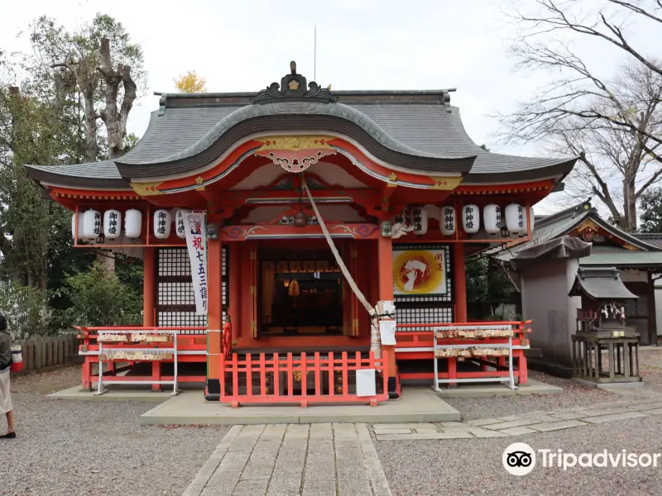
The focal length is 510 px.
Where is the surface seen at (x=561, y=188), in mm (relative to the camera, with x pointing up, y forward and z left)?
(1062, 9062, -4073)

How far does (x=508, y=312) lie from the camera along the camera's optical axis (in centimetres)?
2038

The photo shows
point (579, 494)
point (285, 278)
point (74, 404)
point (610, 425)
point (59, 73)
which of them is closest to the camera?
point (579, 494)

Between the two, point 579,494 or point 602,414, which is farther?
point 602,414

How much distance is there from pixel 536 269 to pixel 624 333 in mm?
2738

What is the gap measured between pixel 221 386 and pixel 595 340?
632 cm

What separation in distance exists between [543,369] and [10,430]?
375 inches

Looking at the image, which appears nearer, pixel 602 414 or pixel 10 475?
pixel 10 475

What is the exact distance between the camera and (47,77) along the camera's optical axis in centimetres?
1995

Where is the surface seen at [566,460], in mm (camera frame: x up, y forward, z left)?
(-1981, 4782, -2195)

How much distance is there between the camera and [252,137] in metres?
6.59

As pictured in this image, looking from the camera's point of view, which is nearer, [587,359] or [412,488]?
[412,488]

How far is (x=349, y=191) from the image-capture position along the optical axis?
7597 millimetres

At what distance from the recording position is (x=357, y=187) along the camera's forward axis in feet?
25.3

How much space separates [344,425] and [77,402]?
15.0ft

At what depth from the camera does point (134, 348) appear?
27.5 feet

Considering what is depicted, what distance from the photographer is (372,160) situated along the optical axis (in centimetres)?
675

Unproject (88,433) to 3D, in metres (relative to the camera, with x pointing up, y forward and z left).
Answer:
(-2.26, 6.05, 2.94)

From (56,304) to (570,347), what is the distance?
18.3 metres

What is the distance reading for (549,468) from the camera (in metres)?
4.56

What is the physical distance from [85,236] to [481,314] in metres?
15.1

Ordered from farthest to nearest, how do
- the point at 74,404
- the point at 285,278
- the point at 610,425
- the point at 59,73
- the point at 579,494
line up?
1. the point at 59,73
2. the point at 285,278
3. the point at 74,404
4. the point at 610,425
5. the point at 579,494

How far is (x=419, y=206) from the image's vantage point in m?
8.54
